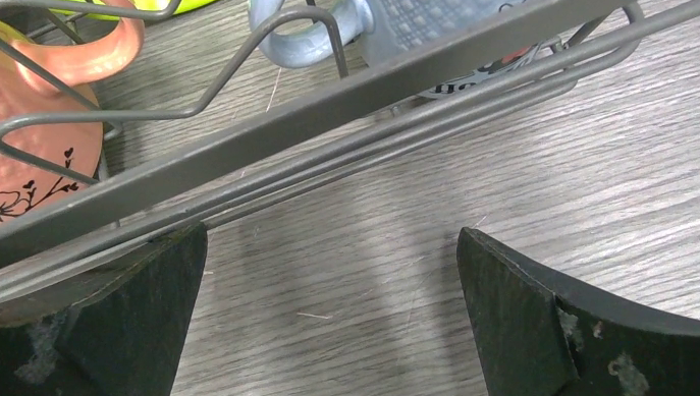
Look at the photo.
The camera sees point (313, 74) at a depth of 18.7 centimeters.
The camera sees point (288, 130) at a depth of 9.1 centimeters.
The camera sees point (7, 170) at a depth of 12.7 centimeters.
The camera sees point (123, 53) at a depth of 13.9 centimeters.
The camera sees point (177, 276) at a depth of 12.7 centimeters.
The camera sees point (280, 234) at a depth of 17.1 centimeters.
